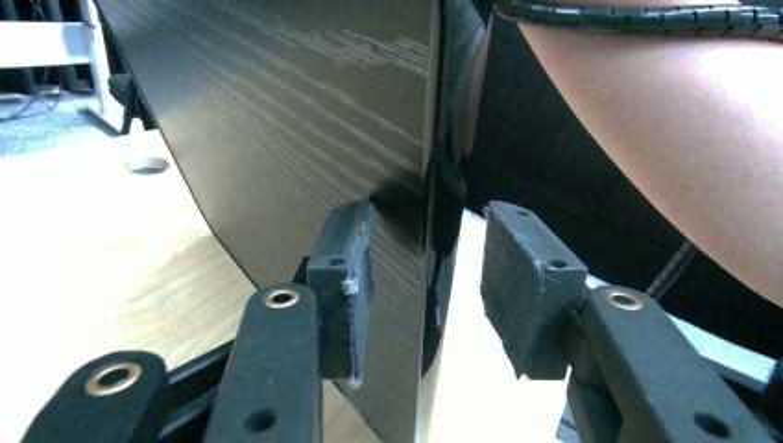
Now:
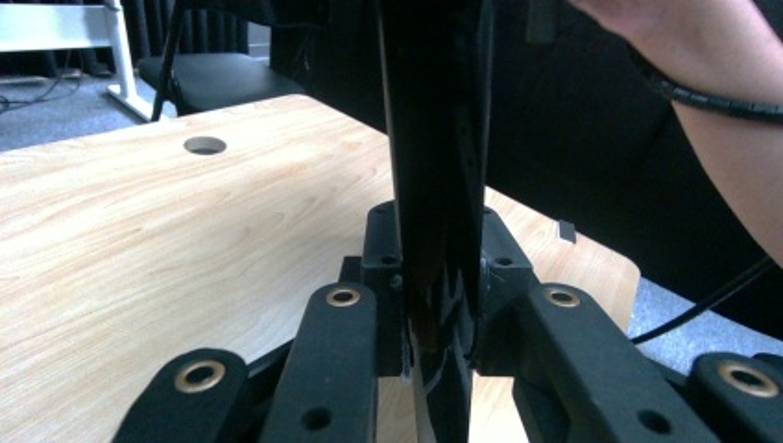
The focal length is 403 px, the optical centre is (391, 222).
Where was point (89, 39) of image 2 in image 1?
[68, 56]
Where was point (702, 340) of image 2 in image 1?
hidden
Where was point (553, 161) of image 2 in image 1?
[532, 175]
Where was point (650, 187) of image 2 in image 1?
[630, 201]
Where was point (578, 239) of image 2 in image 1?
hidden
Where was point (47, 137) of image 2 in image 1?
[19, 154]
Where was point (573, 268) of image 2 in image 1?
hidden
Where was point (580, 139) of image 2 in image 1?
[559, 153]
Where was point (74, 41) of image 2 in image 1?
[53, 58]
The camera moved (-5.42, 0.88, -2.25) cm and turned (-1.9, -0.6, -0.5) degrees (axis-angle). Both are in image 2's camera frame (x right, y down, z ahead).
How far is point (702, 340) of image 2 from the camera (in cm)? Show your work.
Match in image 1: hidden, so can't triangulate
Estimated depth ≈ 126.5 cm
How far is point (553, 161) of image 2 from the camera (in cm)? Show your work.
Match in image 1: (532, 175)
Lens distortion: small
Without the rotation = (532, 175) rotated by (1.9, 0.6, 0.5) degrees = (538, 162)
Shift in x = 538 − 553 = -15 px
Pixels from centre = 538 − 391 = 147 px
Depth = (focal length × move right − pixels from centre × move ahead) / shift = (403 × (-5.42) − 147 × (-2.25)) / (-15) = (-2184.26 − (-330.75)) / (-15) = -1853.51 / (-15) = 123.6 cm
